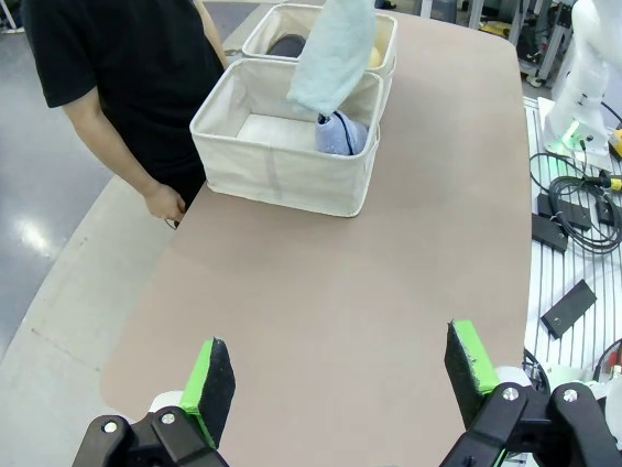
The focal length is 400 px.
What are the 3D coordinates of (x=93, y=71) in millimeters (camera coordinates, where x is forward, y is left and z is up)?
(625, 405, 303)

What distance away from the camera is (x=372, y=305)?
1.915 feet

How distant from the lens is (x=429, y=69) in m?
0.883

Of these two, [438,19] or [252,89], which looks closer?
[252,89]

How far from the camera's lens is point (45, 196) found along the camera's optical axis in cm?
184.5

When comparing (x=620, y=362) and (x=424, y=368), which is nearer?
(x=424, y=368)

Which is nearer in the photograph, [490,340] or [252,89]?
[490,340]

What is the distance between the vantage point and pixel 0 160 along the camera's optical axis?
79.93 inches

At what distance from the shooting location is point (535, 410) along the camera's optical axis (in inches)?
3.32

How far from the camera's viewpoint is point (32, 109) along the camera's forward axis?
89.87 inches

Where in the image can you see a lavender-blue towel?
[338, 134]

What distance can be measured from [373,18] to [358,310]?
41.9 cm

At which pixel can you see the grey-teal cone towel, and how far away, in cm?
(336, 39), 46.8 cm

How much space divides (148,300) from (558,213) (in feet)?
2.868

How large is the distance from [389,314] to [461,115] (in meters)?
0.484

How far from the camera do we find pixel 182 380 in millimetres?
526

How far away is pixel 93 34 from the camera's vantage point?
22.10 inches

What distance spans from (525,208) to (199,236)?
586 mm

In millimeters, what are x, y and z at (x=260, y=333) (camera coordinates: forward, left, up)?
(564, 73, -145)
